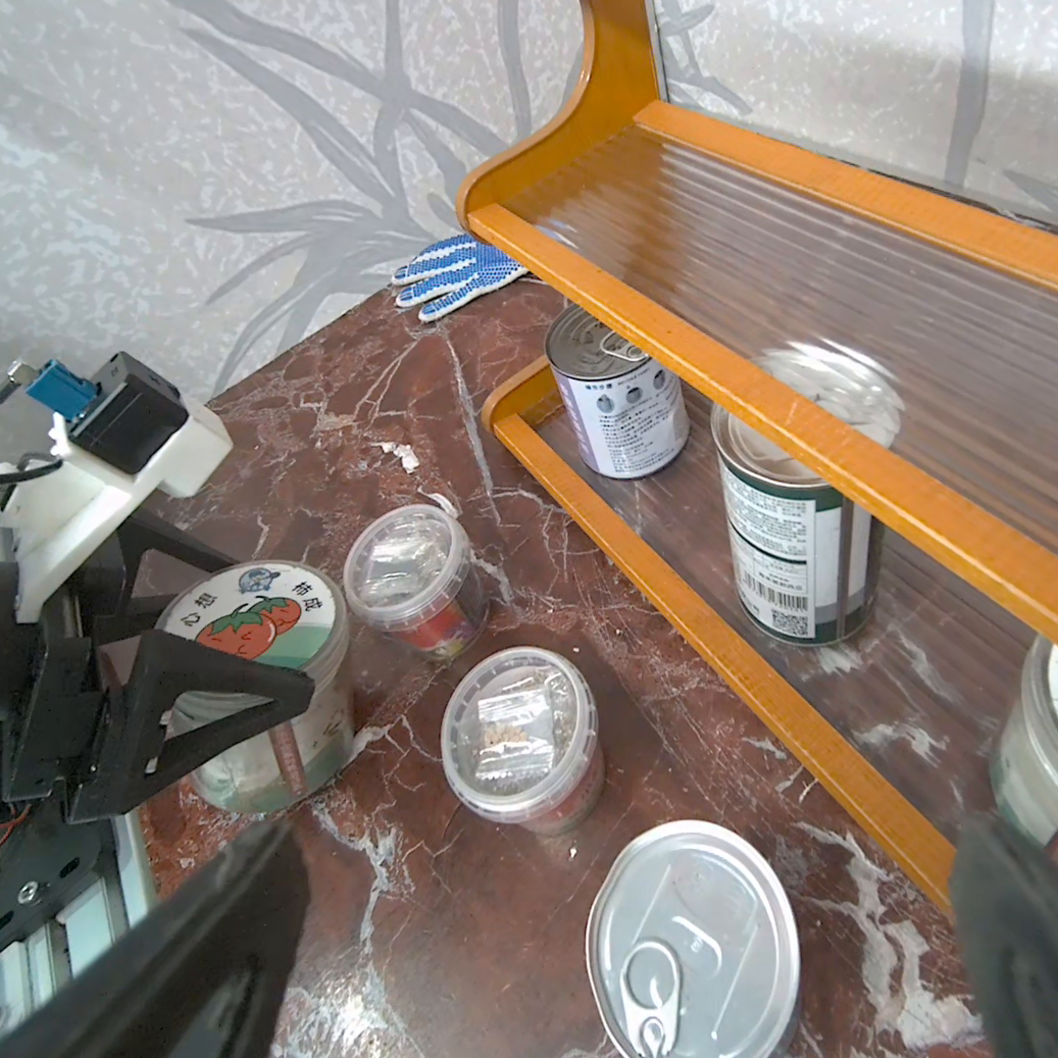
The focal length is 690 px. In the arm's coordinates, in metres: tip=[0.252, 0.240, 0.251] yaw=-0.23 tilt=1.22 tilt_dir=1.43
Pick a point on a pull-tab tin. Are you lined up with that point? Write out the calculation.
Pull-tab tin: pixel (689, 934)
Where the gripper would land if lowered straight down: (751, 1021)
Offset right in the image ≈ -0.020 m
Offset up in the image ≈ 0.024 m
Image right, in the arm's axes = (cos(yaw), sin(yaw)) = (cos(-0.23), sin(-0.23)) = (0.974, -0.228)
Image up, in the arm's axes = (-sin(yaw), cos(yaw)) = (0.228, 0.974)
Move = offset right × image right + offset up × image up = -0.020 × (0.974, -0.228) + 0.024 × (0.228, 0.974) = (-0.014, 0.028) m
Target = tip + move = (0.252, 0.240) + (-0.014, 0.028) = (0.238, 0.268) m
Length of the move = √((-0.014)² + 0.028²) = 0.031 m
Lined up (within 0.02 m)? 0.031 ≥ 0.02, so no
